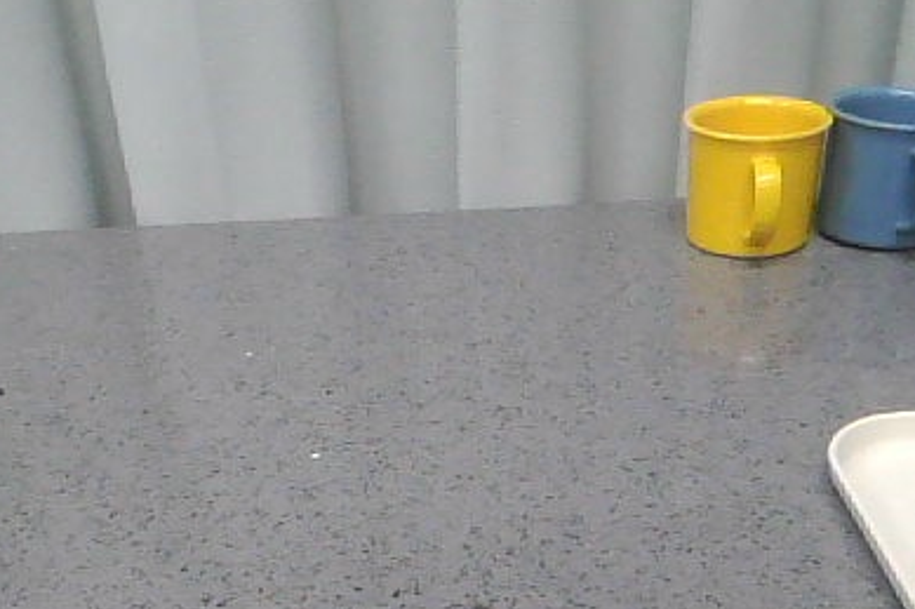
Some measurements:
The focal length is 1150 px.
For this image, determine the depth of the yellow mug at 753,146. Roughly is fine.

58 cm

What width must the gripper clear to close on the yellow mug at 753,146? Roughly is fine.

7 cm

